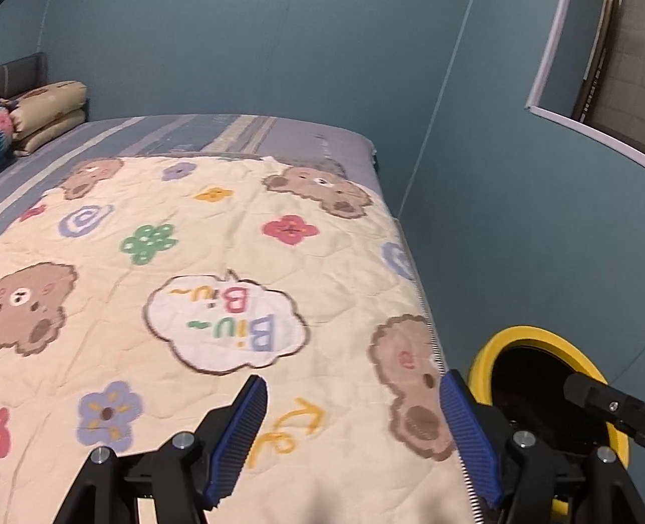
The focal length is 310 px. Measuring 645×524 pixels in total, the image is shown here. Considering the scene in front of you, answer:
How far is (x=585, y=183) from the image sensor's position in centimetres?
47.2

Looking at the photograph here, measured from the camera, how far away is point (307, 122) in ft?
4.85

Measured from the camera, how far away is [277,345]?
0.31 meters

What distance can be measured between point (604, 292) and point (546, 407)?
0.846 feet

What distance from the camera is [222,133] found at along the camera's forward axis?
114.2cm

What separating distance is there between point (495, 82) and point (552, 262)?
29.31 inches

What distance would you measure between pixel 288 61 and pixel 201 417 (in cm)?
160.7

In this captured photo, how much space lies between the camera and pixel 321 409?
0.26m

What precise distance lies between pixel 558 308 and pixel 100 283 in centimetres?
83.6

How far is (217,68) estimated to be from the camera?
52.99 inches

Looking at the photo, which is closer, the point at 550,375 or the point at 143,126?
the point at 550,375

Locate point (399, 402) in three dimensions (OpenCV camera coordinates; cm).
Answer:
(7.3, 13.5, 26.9)

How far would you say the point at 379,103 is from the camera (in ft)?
4.76

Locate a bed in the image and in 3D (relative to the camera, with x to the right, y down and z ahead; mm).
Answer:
(233, 135), at (-357, -504, 1114)

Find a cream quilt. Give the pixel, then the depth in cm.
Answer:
[163,310], 33.0 cm

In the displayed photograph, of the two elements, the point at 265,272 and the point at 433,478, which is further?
the point at 265,272

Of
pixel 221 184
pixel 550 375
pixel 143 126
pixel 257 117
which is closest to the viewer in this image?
pixel 550 375

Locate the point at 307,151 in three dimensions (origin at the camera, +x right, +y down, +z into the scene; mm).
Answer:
(-56, -385, 1025)

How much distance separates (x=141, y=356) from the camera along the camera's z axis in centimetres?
27.6
